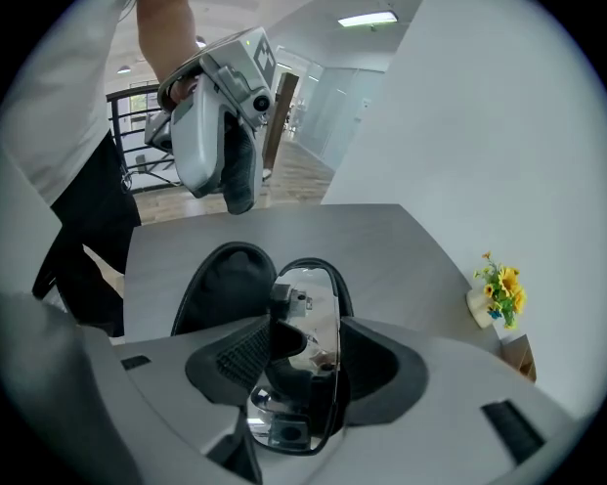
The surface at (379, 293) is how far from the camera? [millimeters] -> From where the picture was taken, the surface at (379, 293) is about 212 millimetres away.
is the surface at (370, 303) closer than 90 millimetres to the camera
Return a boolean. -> false
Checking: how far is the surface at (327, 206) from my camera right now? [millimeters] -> In this image, the depth of the surface at (327, 206) is roughly 328 millimetres.
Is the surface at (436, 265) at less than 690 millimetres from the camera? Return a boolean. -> true
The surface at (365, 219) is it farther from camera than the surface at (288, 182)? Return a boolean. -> false
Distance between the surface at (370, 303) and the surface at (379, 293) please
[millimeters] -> The distance separating the surface at (370, 303) and the surface at (379, 293) is roughly 29 millimetres.
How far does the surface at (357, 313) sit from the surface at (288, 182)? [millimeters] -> Measured in 3D, the distance from the surface at (288, 182) to the surface at (357, 313) is 2031 millimetres.
